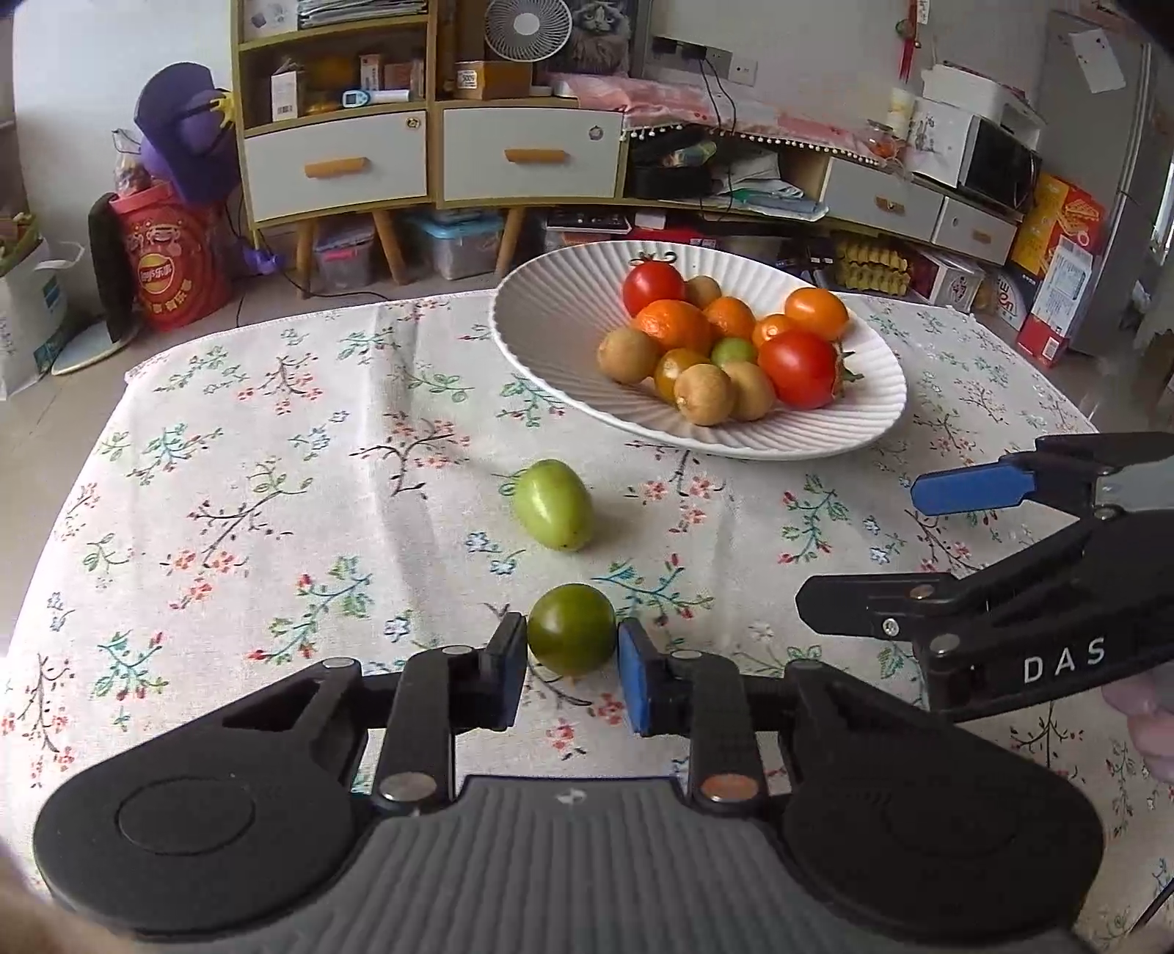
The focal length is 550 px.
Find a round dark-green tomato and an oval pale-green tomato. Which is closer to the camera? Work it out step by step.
Round dark-green tomato: pixel (571, 630), depth ~ 14.7 cm
Oval pale-green tomato: pixel (552, 505), depth ~ 18.9 cm
Comparison: 14.7 < 18.9
Answer: round dark-green tomato
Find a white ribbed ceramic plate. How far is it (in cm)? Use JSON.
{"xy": [544, 323], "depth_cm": 26.0}
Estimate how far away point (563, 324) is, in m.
0.267
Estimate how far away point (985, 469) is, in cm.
16.8
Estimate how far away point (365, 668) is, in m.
0.161
